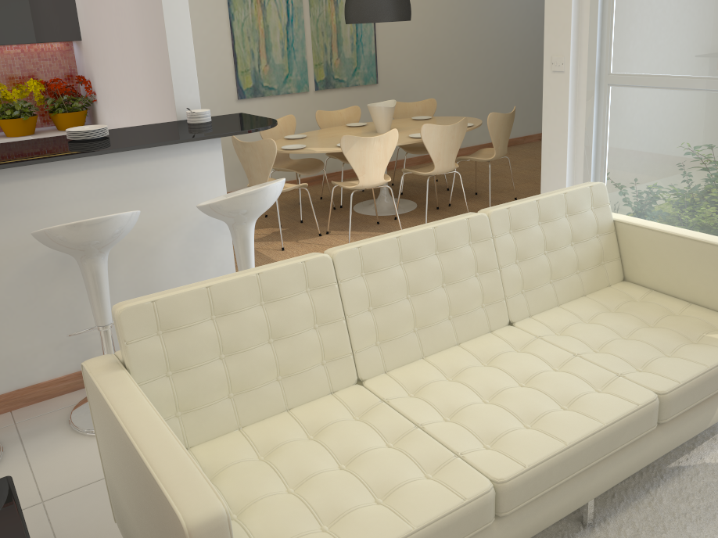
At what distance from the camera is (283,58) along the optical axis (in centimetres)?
706

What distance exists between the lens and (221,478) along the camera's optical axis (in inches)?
83.9

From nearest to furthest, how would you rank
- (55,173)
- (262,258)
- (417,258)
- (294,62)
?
(417,258) < (55,173) < (262,258) < (294,62)

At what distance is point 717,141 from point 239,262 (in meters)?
3.13

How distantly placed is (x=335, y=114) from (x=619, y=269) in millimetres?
4159

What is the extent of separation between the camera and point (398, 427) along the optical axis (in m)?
2.33

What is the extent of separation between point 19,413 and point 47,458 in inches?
19.3

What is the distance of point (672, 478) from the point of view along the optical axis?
105 inches

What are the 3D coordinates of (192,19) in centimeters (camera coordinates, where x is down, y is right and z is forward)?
(-237, -158, 647)

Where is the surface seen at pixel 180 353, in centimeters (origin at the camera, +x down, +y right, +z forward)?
(27, -58, 226)

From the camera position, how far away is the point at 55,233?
2.85 meters

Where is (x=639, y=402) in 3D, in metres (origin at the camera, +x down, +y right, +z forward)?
(0.45, 0.96, 2.39)

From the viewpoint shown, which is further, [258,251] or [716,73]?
[258,251]

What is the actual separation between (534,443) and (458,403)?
33 cm

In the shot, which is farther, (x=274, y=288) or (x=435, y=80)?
(x=435, y=80)

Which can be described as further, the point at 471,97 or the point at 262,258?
the point at 471,97

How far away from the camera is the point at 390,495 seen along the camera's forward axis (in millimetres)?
2032

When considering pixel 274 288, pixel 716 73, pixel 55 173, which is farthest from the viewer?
pixel 716 73

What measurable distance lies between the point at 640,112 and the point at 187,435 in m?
3.92

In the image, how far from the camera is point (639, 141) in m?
4.85

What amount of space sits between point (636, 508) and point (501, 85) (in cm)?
716

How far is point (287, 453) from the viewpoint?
7.29 ft

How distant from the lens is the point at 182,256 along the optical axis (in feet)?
12.2
